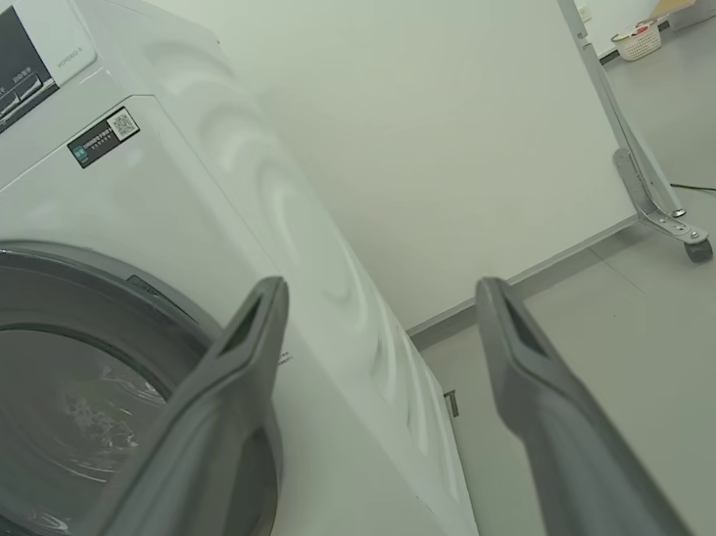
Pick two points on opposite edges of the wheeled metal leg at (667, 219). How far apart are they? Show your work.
True size ≈ 24.6 cm
Edge pixels: (615, 164), (707, 260)
Size in pixels = √((707 − 615)² + (260 − 164)²) = 133 px
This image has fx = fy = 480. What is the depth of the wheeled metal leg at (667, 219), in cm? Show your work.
Depth = focal length × true size / size in pixels = 480 × 24.6 / 133 = 88.8 cm
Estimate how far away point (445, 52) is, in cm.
87.9
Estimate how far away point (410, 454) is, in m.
0.542
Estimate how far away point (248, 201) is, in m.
0.483
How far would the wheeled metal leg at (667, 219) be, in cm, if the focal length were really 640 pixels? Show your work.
Depth = focal length × true size / size in pixels = 640 × 24.6 / 133 = 118.4 cm
